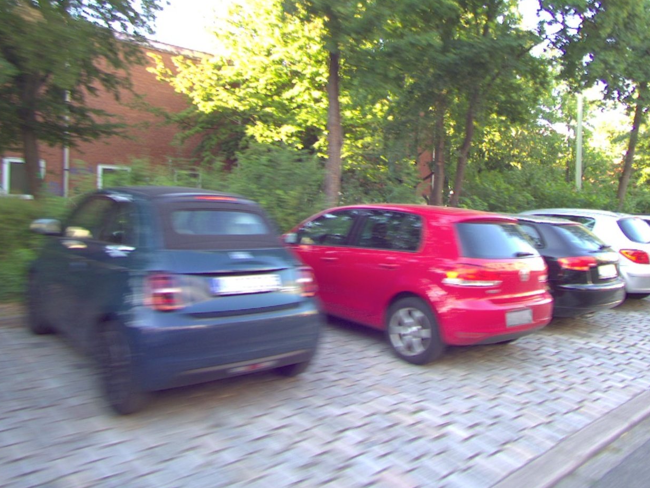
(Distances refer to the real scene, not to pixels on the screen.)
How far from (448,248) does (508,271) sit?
0.59 metres

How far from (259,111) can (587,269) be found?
17500 millimetres

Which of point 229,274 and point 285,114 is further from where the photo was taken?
point 285,114

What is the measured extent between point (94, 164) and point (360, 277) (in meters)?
20.6

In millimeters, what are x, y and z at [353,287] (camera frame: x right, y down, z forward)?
(301, 446, 5728)

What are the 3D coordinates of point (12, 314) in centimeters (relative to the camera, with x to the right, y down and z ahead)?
(-342, 74, 565)

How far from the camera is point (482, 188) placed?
14700mm

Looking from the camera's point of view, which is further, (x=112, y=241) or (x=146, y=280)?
(x=112, y=241)

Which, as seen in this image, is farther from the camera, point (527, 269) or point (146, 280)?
point (527, 269)

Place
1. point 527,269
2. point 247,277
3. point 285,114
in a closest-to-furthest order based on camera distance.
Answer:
1. point 247,277
2. point 527,269
3. point 285,114

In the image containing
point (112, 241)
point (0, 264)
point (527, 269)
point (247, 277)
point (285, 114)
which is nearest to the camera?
point (247, 277)

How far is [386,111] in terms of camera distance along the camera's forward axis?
53.8 feet

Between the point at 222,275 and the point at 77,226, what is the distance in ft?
6.82

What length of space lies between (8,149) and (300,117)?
12.2 m

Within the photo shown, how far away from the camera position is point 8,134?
1342cm

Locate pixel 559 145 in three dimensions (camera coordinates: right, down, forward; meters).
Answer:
(18.61, -7.54, 42.46)

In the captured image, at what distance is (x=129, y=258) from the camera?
358cm

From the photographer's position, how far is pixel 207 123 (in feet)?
74.4

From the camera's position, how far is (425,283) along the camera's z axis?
5.04 m

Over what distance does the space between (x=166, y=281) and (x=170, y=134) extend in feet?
76.8

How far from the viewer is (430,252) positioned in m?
5.10

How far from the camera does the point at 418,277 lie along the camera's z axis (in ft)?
16.7

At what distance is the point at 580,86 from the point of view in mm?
11765
